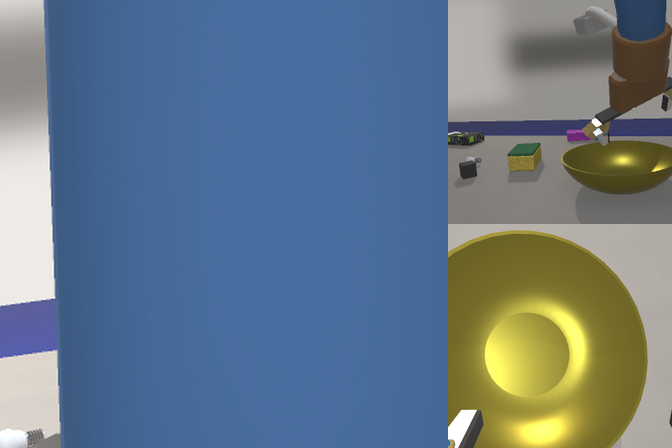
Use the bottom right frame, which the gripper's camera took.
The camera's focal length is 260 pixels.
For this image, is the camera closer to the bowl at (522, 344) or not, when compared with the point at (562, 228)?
Yes
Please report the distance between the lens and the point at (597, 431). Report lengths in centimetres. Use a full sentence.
The depth of the point at (597, 431) is 22.3 cm.
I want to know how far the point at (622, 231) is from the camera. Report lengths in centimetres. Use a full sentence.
The depth of the point at (622, 231) is 30.9 cm.
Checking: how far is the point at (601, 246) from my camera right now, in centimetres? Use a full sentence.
The camera sees the point at (601, 246) at a depth of 29.7 cm.
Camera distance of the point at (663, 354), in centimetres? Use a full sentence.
The range from the camera to the point at (663, 354) is 29.8 cm.
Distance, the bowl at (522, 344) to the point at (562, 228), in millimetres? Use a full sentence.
The 3D distance between the bowl at (522, 344) and the point at (562, 228) comes to 137 mm.
